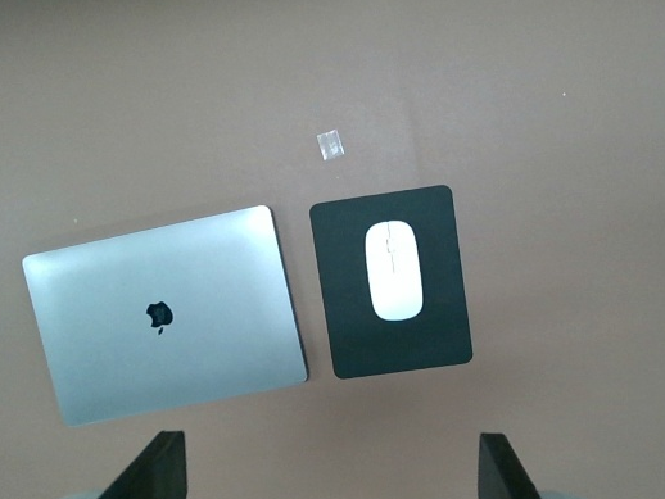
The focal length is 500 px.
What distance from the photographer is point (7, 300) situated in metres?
0.622

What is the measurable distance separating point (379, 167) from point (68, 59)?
378 mm

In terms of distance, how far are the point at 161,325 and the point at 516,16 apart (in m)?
0.531

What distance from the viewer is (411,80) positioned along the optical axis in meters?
0.549

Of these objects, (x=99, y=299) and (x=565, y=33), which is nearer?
(x=565, y=33)

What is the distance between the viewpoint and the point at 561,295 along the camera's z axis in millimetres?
548

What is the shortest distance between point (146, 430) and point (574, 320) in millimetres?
524

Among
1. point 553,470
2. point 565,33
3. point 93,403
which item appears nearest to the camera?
point 565,33

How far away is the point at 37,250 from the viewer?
0.613m

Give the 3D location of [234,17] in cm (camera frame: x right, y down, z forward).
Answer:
(-10.9, -26.0, 56.6)

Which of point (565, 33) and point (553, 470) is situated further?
point (553, 470)

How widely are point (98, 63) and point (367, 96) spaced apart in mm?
312

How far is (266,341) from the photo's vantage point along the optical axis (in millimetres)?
579

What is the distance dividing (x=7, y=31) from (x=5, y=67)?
40mm

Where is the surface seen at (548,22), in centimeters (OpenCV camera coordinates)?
(23.6, -24.8, 52.8)

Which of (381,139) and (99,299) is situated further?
(99,299)

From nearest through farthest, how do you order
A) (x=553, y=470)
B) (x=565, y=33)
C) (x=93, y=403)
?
1. (x=565, y=33)
2. (x=553, y=470)
3. (x=93, y=403)

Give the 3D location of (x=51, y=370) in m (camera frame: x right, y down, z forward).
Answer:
(-0.335, 0.145, 0.613)

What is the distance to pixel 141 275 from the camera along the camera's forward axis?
0.590m

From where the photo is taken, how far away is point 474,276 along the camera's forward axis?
0.557 metres

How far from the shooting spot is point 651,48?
1.699 ft

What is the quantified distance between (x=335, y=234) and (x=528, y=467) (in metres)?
0.356

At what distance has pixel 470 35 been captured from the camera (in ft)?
1.766
